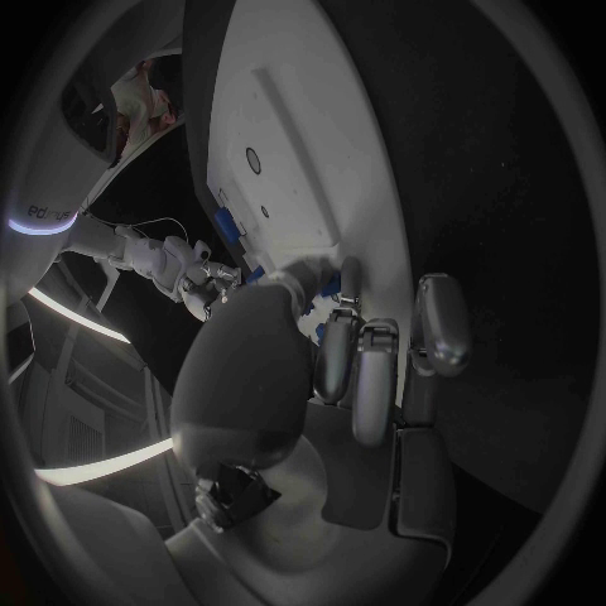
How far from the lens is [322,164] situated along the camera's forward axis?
93 millimetres

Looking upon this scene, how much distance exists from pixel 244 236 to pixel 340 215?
10.80 inches

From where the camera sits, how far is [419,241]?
81 mm

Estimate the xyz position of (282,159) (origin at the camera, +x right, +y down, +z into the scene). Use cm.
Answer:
(-1.6, -8.0, 10.2)

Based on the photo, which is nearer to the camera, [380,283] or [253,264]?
[380,283]

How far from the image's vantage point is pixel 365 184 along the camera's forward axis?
0.082 metres

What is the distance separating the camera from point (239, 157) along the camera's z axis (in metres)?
0.139

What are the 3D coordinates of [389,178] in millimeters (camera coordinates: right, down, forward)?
(42, -50, 70)

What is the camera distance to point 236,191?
0.678ft

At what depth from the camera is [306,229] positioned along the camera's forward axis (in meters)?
0.134

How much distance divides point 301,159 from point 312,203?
2.5 cm

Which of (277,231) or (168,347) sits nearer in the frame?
(277,231)

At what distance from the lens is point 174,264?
32.1 cm

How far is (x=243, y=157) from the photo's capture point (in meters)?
0.134

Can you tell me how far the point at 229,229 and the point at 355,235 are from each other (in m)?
0.264

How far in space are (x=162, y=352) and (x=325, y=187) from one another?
4.749 feet

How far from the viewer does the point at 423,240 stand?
0.257 feet

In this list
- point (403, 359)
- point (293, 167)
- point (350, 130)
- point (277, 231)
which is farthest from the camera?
point (277, 231)

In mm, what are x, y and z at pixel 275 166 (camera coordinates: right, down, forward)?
(-22, -83, 112)

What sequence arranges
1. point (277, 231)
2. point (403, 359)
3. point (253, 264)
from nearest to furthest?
point (403, 359) < point (277, 231) < point (253, 264)

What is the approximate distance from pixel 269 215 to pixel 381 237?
0.393ft

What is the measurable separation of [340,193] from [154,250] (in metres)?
0.420

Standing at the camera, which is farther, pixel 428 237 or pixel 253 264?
pixel 253 264
